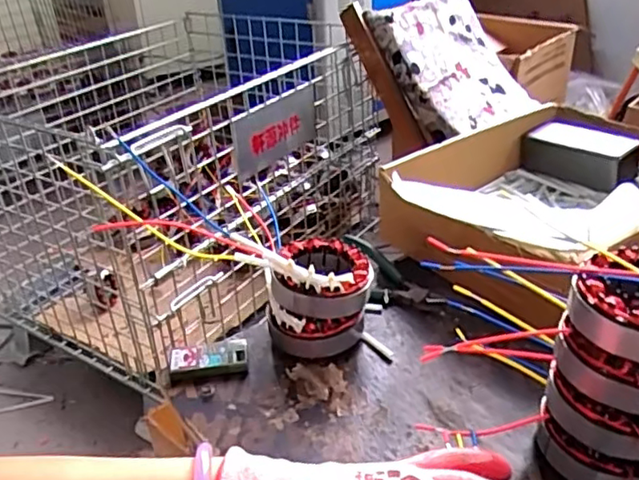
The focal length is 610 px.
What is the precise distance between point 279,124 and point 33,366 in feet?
2.656

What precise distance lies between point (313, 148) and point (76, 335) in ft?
2.161

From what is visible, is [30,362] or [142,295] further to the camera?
[30,362]

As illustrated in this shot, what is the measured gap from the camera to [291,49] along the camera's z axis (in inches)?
58.12

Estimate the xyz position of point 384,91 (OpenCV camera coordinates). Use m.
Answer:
(0.144, -0.329, 1.347)

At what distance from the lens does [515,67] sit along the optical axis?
4.857ft

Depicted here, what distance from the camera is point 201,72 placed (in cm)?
177.9

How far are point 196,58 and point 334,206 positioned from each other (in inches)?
25.69

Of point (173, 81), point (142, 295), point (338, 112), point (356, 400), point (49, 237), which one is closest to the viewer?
point (356, 400)

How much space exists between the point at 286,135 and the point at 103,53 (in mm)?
843

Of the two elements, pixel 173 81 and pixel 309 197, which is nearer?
pixel 309 197

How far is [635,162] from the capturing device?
2.280ft

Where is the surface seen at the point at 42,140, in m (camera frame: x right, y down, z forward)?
(-0.518, -0.185, 1.135)

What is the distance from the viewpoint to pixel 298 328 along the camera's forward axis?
520mm

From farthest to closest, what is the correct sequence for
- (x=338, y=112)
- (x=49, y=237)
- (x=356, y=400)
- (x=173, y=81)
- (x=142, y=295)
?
1. (x=173, y=81)
2. (x=338, y=112)
3. (x=49, y=237)
4. (x=142, y=295)
5. (x=356, y=400)

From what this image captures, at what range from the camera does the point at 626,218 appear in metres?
0.518

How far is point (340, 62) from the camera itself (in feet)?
4.140

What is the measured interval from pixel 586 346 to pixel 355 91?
1044mm

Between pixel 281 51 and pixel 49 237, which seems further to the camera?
pixel 281 51

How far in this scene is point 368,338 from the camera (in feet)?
1.815

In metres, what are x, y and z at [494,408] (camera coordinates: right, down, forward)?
(0.139, 0.134, 0.484)

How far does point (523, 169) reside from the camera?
77.1 centimetres

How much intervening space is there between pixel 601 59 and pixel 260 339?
212.2 cm
